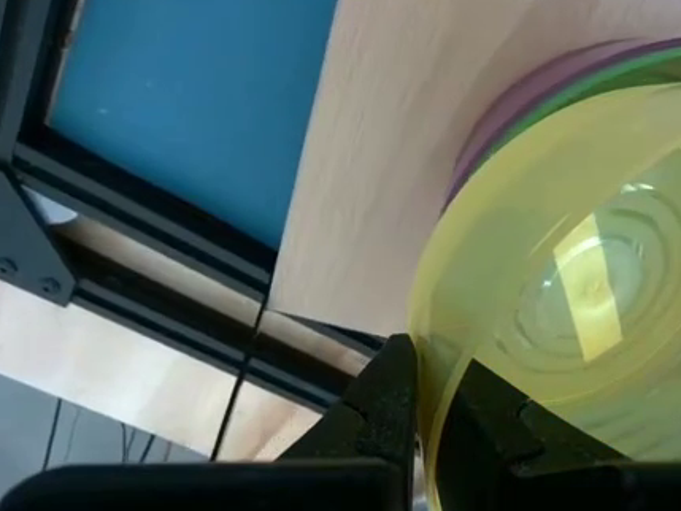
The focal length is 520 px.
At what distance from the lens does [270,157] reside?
0.736 ft

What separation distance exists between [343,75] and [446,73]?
1.22 inches

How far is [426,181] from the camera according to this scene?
0.568ft

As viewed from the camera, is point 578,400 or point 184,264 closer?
point 578,400

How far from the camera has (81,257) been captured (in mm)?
255

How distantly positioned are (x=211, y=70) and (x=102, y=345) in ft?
0.576

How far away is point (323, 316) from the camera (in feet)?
0.690

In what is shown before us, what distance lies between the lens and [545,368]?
14.3 cm

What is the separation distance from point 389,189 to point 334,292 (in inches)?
1.95

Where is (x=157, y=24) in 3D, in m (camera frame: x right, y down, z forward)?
(-0.068, -0.086, 0.198)

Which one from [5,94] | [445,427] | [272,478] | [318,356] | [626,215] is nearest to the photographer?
[272,478]

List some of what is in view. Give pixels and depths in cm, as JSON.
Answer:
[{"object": "yellow bowl", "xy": [653, 281], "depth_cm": 13.8}]

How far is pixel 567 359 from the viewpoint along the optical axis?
0.473 feet

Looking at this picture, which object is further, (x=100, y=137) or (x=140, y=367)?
(x=140, y=367)

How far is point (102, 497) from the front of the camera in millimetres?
35

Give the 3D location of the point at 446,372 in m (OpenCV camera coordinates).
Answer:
(0.018, 0.019, 0.084)

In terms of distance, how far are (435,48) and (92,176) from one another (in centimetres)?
15.3

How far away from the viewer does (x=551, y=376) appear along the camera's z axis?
14.5cm
